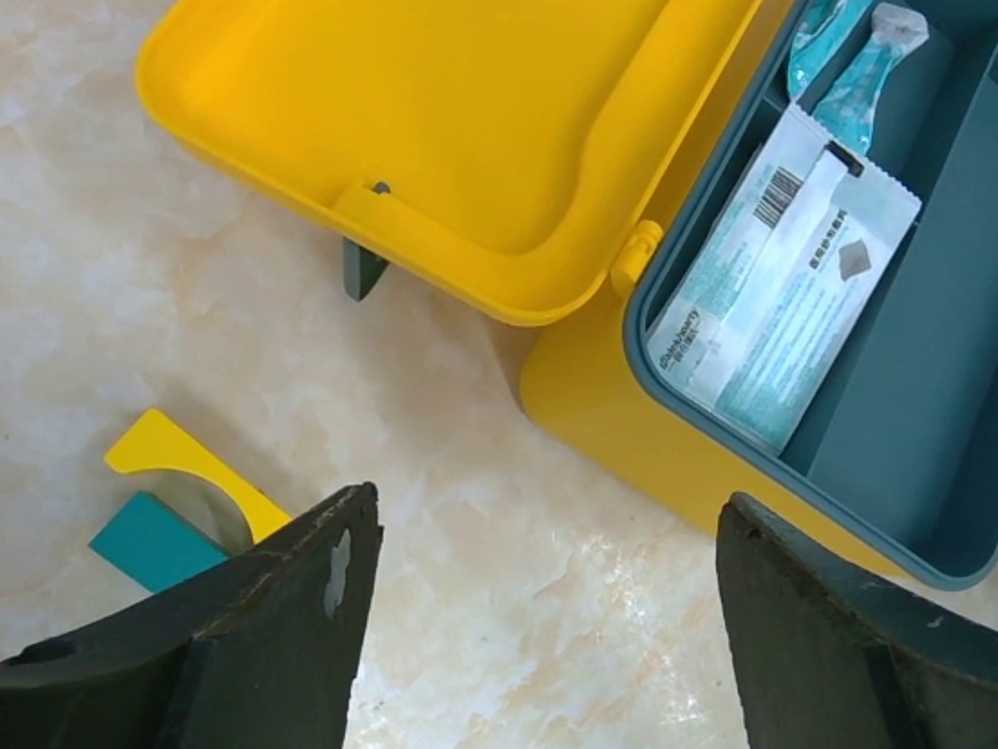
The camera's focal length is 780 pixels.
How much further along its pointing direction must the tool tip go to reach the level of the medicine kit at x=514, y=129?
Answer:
17 cm.
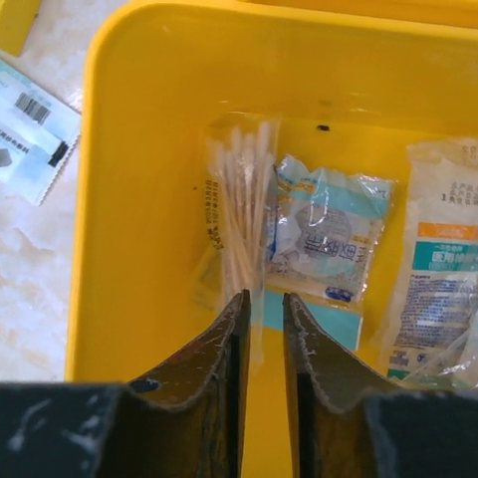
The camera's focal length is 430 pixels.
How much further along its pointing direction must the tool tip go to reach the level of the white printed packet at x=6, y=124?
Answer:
13 cm.
